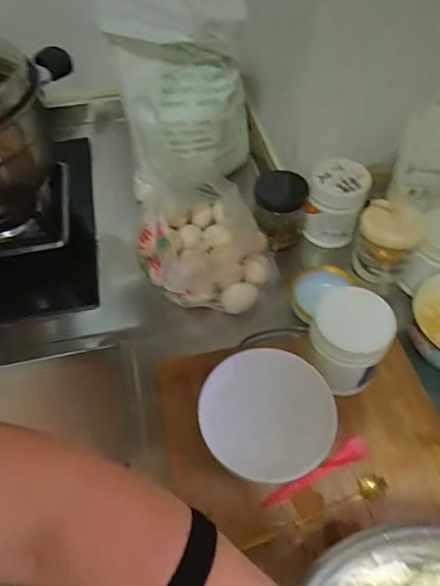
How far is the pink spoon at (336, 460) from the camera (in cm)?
50.0
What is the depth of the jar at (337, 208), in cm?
68.2
